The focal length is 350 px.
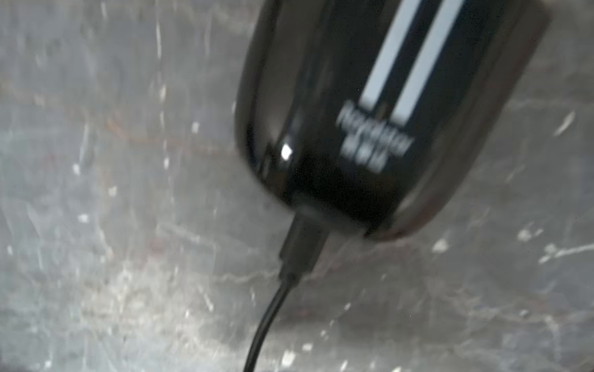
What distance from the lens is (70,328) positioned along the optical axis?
0.348ft

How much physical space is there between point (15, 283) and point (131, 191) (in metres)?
0.045

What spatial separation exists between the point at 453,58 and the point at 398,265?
6.2cm

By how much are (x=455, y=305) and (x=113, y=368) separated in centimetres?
11.4

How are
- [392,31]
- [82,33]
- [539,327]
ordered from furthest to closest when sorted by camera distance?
[539,327], [82,33], [392,31]

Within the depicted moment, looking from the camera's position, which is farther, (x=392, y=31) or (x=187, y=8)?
(x=187, y=8)

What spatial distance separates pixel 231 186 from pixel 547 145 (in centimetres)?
9.4

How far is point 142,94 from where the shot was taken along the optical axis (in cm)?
9.6

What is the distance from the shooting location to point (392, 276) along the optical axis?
4.29 inches

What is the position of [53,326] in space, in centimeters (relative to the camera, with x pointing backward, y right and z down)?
(-10.6, -7.6, 4.1)

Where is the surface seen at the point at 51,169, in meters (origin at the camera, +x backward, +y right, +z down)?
(-0.098, -0.068, -0.004)

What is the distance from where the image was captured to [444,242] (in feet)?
0.355

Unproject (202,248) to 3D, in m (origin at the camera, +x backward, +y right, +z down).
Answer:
(-0.104, -0.029, 0.018)

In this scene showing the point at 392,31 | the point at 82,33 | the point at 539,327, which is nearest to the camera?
the point at 392,31

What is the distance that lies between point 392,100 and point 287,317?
72 millimetres

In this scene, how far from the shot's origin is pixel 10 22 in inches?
3.59

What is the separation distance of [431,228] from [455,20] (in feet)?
0.193

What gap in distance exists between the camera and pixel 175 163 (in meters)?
0.100

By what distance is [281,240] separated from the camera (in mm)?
105

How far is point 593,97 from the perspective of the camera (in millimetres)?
103

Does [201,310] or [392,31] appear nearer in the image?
[392,31]

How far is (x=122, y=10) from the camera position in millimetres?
92
